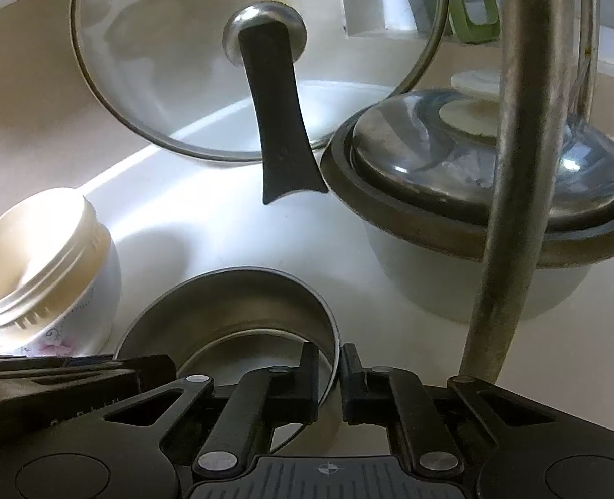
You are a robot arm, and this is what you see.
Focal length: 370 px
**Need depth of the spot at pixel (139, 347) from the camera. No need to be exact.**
6 inches

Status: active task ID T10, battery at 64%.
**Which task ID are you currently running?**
The active task ID is T10.

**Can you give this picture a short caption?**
Cookware and bowls on a white surface

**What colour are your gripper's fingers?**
Black

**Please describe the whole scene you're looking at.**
You are looking at a white surface holding several pieces of cookware, including an open metal pot, a lidded pot and a clear lid with a dark handle. Some light-coloured bowls are stacked on the left, and a metal tube rises on the right. Your gripper is at the bottom of the view.

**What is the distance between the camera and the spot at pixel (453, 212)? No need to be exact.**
6 inches

